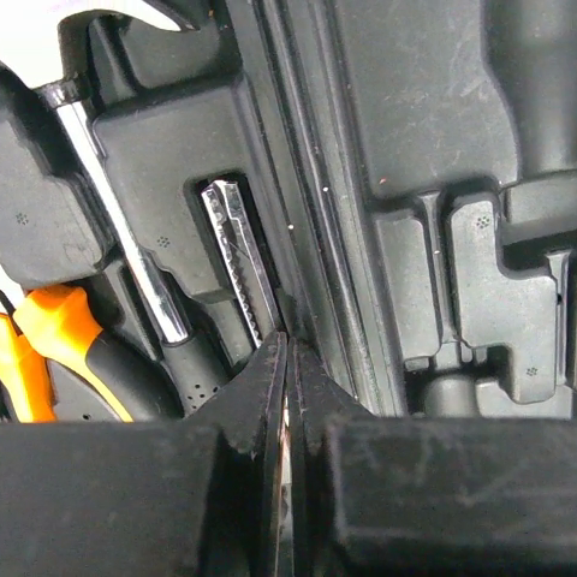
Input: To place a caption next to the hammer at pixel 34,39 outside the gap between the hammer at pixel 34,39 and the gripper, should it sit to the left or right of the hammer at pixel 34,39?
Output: Left.
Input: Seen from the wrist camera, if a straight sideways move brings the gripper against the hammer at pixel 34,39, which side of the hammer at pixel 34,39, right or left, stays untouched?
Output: Left.
